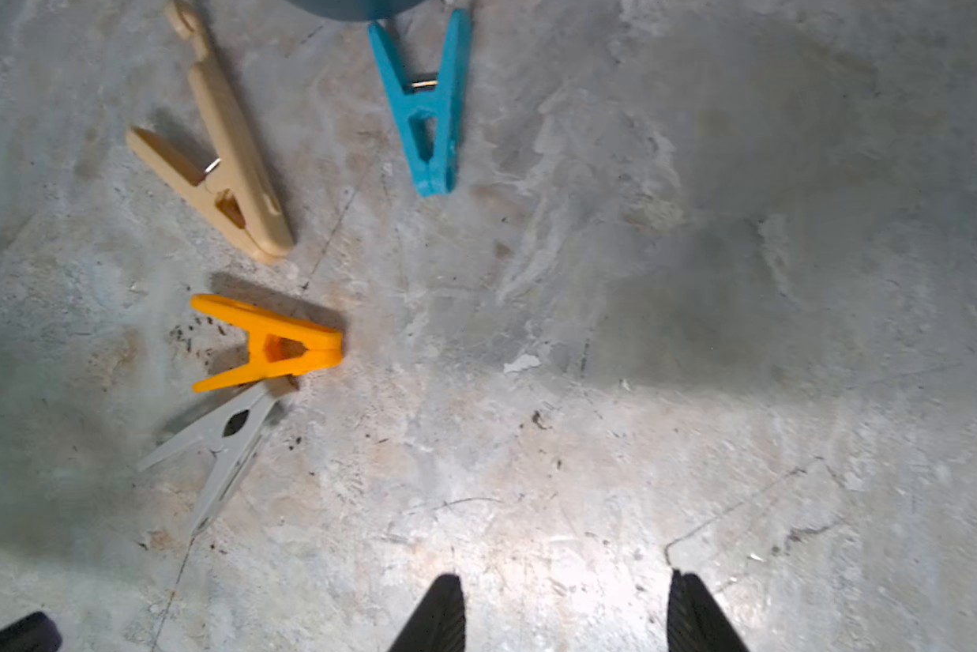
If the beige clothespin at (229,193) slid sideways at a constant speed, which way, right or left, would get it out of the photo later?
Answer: right
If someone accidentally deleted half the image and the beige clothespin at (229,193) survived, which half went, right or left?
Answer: right
